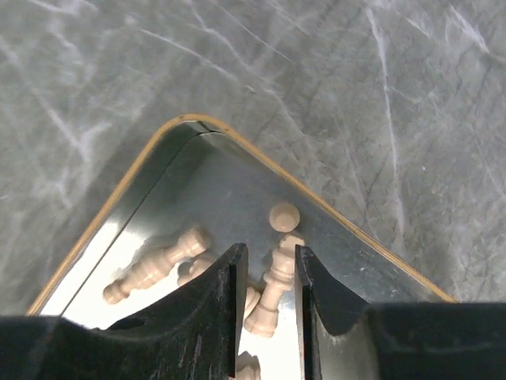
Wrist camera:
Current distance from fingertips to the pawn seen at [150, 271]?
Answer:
3.0 inches.
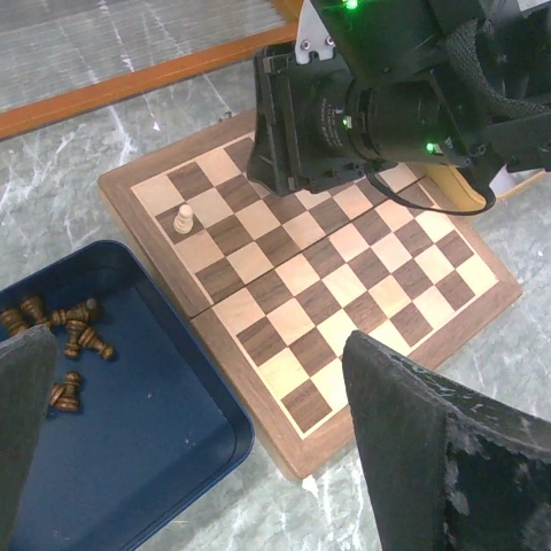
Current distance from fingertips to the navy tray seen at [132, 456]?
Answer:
9.6 inches.
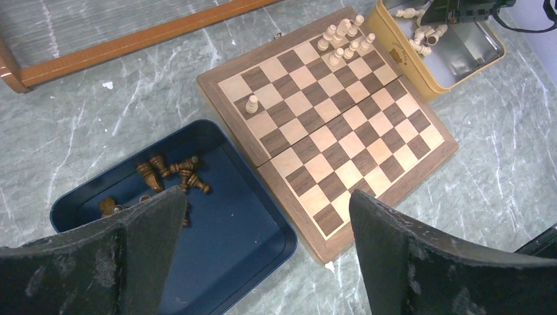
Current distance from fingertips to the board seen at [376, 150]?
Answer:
11.4 inches.
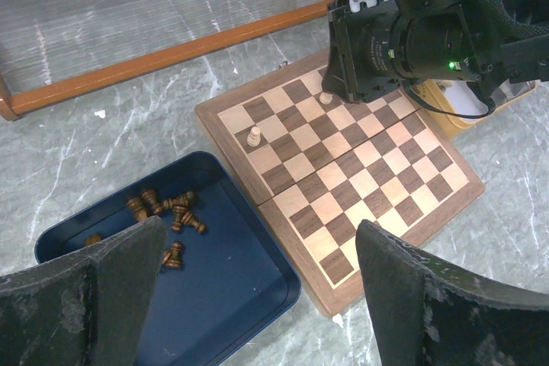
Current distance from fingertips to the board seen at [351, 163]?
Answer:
11.4 inches.
